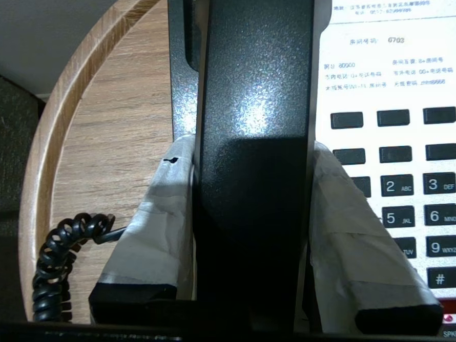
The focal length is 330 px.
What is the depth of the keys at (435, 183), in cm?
16.0
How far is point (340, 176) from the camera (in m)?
0.105
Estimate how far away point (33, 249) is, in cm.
19.7
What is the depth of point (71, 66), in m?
0.214
